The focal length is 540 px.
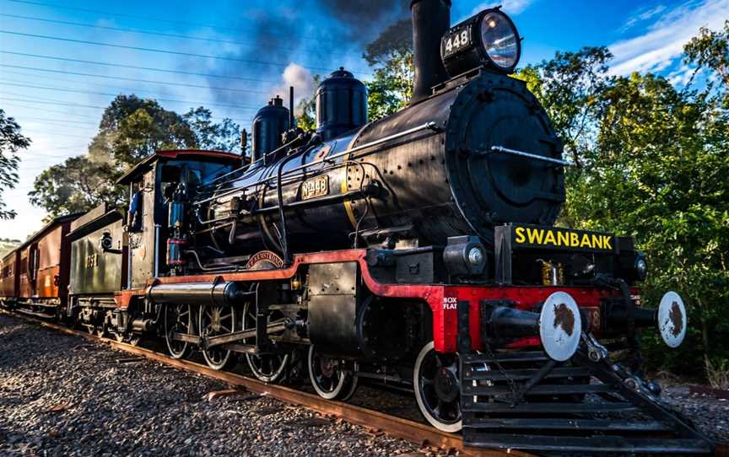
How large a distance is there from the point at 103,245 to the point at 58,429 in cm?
531

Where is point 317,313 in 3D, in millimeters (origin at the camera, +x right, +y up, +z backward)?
(-370, -670, -4281)

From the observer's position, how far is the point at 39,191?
38844mm

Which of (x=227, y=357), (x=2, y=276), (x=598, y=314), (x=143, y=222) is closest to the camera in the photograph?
(x=598, y=314)

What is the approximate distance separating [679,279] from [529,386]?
18.9 feet

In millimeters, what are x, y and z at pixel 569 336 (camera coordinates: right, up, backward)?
(1218, -638, -3211)

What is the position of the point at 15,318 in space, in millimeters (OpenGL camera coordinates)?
(-12256, -3157, -19031)

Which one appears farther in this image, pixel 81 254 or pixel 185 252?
pixel 81 254

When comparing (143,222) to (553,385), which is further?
(143,222)

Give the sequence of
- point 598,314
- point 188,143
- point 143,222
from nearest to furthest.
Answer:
point 598,314
point 143,222
point 188,143

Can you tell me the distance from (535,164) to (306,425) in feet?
9.06

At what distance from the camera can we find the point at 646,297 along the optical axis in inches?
326

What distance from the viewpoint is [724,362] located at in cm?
726

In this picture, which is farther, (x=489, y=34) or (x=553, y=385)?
(x=489, y=34)

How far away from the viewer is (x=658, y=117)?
37.7ft

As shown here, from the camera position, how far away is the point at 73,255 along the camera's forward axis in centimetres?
1198

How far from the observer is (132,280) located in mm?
8219

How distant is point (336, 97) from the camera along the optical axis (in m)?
6.26

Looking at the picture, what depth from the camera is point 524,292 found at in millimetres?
3711

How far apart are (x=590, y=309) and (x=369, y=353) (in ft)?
5.47

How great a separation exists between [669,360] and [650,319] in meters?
4.85

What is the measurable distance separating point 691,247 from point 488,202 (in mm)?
5469

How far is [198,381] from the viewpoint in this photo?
594cm
